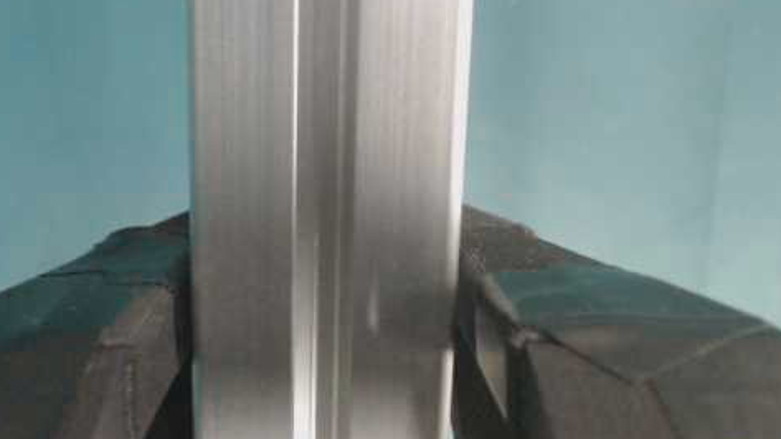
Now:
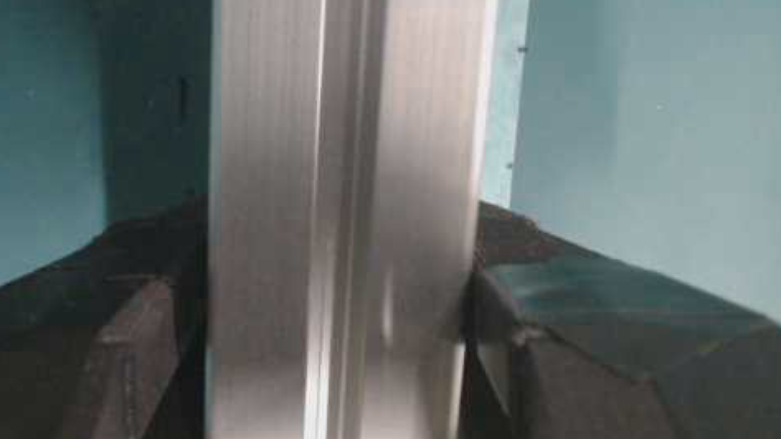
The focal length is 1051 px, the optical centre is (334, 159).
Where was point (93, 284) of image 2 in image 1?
on the gripper
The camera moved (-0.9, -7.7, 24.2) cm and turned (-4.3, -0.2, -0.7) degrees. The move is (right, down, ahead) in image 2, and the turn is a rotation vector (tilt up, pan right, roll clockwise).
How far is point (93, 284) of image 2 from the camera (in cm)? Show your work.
Match in image 1: it moves with the camera, so can't triangulate
Depth ≈ 10.3 cm
